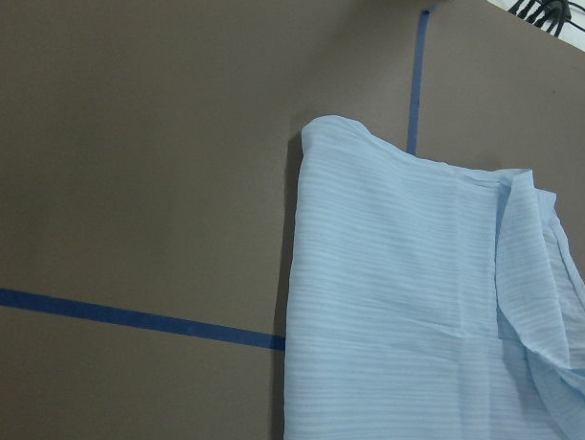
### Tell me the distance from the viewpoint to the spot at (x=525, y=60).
Depth: 49.3 centimetres.

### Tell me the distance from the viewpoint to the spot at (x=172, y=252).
Depth: 30.7 centimetres.

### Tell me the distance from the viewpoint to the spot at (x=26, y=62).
Depth: 30.1 centimetres.

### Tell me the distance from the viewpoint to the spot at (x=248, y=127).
Depth: 35.1 centimetres.

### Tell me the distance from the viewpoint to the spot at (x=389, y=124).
Depth: 40.4 centimetres.

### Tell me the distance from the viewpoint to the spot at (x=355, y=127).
Depth: 37.6 centimetres.

